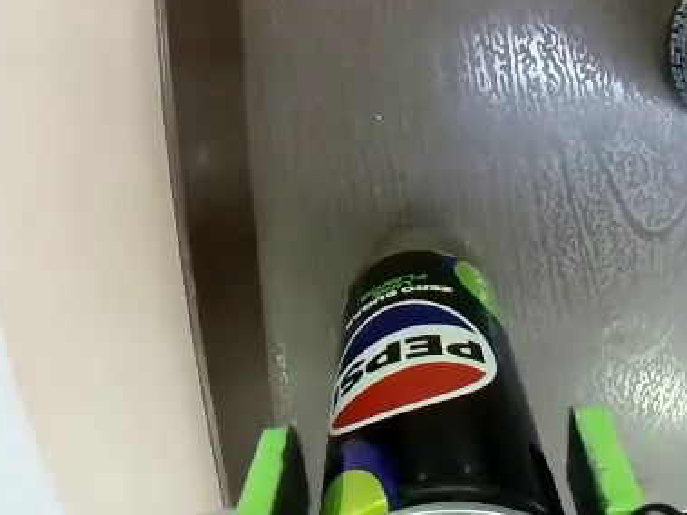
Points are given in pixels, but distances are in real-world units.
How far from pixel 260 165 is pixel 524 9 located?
93 millimetres

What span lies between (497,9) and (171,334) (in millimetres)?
157

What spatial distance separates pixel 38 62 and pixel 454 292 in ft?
0.490

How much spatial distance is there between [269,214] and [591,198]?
0.342ft

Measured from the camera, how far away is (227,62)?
18.3 cm

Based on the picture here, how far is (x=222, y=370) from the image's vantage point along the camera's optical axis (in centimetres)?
21.4

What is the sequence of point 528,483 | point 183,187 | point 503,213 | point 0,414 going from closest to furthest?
point 528,483 < point 183,187 < point 503,213 < point 0,414

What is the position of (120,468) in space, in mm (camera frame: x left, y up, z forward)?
(97, -91, 265)

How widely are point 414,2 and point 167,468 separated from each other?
0.675ft

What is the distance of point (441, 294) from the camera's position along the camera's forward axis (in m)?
0.170

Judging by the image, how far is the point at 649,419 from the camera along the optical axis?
24.1 cm

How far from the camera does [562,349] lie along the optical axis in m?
0.227

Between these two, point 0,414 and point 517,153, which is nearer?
point 517,153

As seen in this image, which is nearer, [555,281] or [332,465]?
[332,465]

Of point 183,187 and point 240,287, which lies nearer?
point 183,187

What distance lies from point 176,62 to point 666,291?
7.05 inches

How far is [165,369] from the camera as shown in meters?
0.240

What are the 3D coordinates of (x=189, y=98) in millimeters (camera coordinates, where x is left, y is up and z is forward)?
(43, 44, 176)

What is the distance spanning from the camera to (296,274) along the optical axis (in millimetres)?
218

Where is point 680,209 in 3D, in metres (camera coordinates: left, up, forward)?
(-0.114, 0.016, 0.202)

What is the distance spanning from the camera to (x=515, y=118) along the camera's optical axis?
0.192 m

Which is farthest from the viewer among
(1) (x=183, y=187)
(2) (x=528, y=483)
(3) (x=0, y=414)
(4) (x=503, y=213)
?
(3) (x=0, y=414)

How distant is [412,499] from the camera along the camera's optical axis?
10.5 cm
